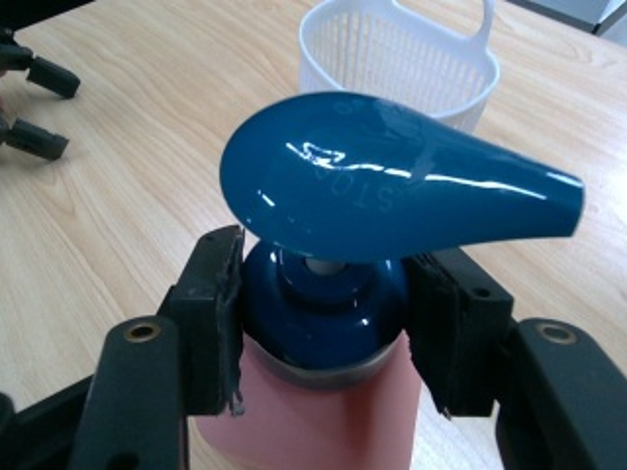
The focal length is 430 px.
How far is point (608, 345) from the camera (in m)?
0.244
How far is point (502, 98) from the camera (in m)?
0.375
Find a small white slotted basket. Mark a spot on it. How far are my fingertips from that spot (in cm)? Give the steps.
Where the fingertips would meet: pixel (317, 259), depth: about 11.2 cm
Small white slotted basket: pixel (381, 53), depth: about 32.3 cm
Forward = object depth - fingertip depth = 32.3 - 11.2 = 21.1 cm
Right of the fingertips: about 6.5 cm
Down from the fingertips: about -14.4 cm
Straight-line distance = sqrt(forward^2 + right^2 + down^2) = sqrt(21.1^2 + 6.5^2 + (-14.4)^2) = 26.4 cm
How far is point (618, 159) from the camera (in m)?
0.327
